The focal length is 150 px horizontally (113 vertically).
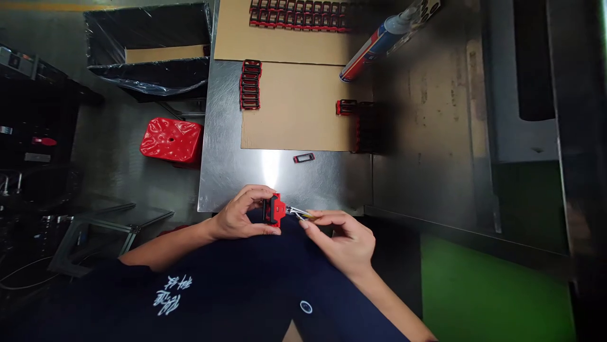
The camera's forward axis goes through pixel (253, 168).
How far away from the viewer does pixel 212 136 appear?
0.51 metres

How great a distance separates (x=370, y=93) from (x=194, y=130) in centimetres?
81.0

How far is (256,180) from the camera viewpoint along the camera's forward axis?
0.50m

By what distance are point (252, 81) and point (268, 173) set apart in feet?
1.35

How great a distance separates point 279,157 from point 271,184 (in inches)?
4.75

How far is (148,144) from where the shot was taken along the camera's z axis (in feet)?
2.81

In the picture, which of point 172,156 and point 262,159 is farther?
point 172,156

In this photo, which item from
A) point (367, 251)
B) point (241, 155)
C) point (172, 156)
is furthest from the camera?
point (172, 156)

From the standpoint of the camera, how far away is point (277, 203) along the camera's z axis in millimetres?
228

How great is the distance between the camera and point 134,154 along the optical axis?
4.335ft

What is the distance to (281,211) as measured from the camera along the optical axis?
0.23 m

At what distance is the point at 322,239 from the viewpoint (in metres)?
0.21

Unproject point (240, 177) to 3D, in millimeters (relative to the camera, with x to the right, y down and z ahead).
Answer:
(-43, 41, 497)

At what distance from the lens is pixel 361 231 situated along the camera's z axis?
0.20 metres

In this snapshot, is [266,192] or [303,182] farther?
[303,182]

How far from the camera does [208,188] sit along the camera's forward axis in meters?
0.50

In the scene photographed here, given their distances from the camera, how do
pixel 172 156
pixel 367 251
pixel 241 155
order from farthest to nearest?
pixel 172 156 → pixel 241 155 → pixel 367 251

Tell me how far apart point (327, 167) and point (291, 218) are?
0.34 metres

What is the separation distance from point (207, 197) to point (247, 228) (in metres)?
0.31

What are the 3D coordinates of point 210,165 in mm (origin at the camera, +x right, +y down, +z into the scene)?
(-147, -12, 504)

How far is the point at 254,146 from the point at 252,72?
0.33 m

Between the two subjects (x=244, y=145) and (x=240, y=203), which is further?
(x=244, y=145)

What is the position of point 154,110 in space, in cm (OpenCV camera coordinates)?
(-82.5, -63.9, 124.9)
